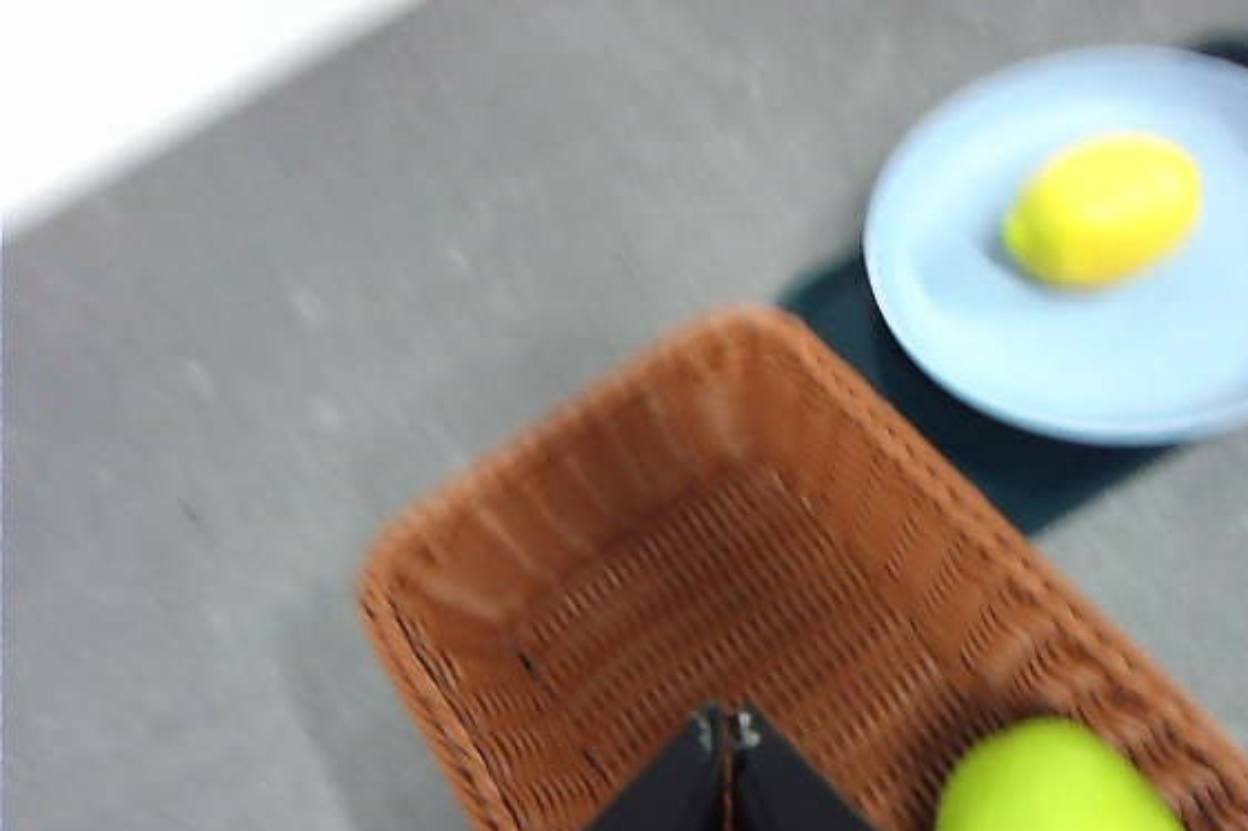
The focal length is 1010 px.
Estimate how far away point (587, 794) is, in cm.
36.0
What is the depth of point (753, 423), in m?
0.42
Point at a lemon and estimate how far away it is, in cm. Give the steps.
Pixel: (1106, 205)
Edge pixels: (1072, 148), (1134, 271)
Apparent size = sqrt((1134 - 1072)^2 + (271 - 148)^2) = 138 px
Actual size: about 5.5 cm
Depth = focal length * actual size / apparent size = 1010 * 5.5 / 138 = 40.3 cm
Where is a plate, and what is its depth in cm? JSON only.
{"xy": [1186, 349], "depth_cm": 41.4}
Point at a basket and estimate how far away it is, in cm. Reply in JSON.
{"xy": [727, 527], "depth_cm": 41.4}
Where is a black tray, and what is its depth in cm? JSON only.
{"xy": [1033, 476], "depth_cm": 40.6}
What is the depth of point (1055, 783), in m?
0.28
